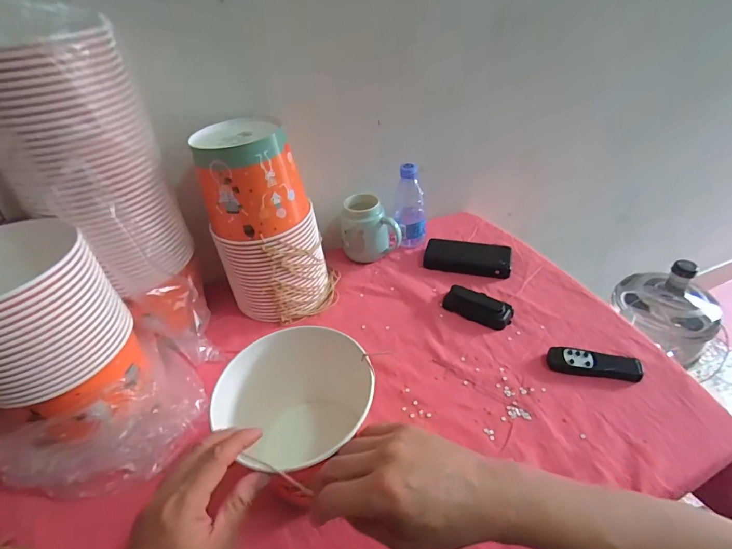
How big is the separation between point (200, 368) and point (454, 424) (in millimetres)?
382

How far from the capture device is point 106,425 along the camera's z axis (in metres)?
0.467

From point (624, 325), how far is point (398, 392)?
0.362 m

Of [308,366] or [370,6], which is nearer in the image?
[308,366]

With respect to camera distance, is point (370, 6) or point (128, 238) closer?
point (128, 238)

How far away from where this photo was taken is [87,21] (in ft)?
1.313

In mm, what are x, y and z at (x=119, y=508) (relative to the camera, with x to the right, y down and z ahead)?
(-285, 270, 454)

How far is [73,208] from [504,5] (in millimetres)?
769

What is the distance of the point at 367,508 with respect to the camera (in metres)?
0.273

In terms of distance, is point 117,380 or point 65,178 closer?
point 65,178

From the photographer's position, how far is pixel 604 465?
448 mm

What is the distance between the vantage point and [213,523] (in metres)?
0.305

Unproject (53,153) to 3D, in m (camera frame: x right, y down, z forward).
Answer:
(-0.308, -0.119, 0.387)

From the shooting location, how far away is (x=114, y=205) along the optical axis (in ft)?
1.468

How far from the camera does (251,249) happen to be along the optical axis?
0.582 meters

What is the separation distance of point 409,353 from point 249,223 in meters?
0.301

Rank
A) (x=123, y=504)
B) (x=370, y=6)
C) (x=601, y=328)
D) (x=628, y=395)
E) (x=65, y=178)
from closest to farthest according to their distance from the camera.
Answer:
(x=65, y=178), (x=123, y=504), (x=628, y=395), (x=601, y=328), (x=370, y=6)

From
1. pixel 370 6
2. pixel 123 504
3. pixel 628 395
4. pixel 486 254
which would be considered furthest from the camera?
pixel 370 6

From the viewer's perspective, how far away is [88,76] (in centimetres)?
39.4

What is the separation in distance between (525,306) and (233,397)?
46.5 cm

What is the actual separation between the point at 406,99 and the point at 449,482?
80.7 cm

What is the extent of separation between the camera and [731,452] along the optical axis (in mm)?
455

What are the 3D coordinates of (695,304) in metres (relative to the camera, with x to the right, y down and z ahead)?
(0.990, 0.091, 1.183)
